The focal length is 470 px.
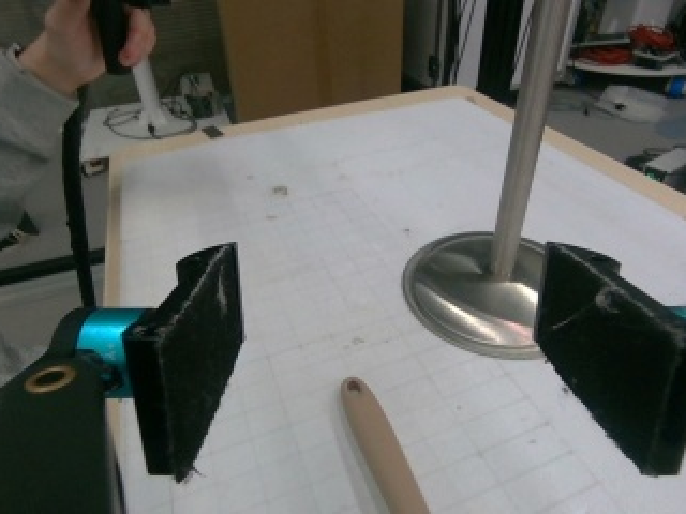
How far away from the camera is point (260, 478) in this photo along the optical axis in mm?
258

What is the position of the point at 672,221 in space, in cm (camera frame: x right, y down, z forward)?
(30.5, -3.3, 43.1)

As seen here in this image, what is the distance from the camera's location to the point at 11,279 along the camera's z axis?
4.674 feet

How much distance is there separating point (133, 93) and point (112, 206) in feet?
7.683

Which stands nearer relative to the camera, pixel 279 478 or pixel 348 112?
pixel 279 478

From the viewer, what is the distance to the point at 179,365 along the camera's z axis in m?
0.070

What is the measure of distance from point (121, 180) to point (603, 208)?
1.758 ft

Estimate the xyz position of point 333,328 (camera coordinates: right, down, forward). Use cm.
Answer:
(-0.7, 5.3, 34.4)

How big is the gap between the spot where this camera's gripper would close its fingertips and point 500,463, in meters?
0.197

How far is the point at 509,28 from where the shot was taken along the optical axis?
5.765ft

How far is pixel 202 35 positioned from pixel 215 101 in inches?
14.15

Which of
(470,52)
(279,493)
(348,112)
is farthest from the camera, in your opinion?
(470,52)

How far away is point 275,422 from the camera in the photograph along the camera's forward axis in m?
0.285

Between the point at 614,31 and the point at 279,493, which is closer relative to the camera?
the point at 279,493

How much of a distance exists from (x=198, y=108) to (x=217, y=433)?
2.220 metres

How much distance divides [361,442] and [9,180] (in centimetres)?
43.1

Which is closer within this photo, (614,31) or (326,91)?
(326,91)

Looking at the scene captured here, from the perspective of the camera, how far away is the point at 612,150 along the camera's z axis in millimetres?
1969

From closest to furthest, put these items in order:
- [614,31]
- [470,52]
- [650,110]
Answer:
[470,52] < [650,110] < [614,31]

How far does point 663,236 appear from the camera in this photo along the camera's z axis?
41.4cm

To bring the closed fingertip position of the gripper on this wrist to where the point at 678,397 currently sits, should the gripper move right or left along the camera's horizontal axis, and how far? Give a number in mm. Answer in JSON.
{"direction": "right", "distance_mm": 40}

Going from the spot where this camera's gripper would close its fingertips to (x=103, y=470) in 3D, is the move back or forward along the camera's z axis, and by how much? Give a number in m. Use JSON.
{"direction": "back", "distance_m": 0.065}

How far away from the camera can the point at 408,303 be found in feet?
1.182

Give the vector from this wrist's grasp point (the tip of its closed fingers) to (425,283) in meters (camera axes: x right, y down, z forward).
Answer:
(0.057, 0.015, 0.259)

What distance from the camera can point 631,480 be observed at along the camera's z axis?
0.245m

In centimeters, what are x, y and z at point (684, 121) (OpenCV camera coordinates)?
(159.2, -63.4, 216.1)

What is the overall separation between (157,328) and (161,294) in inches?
13.49
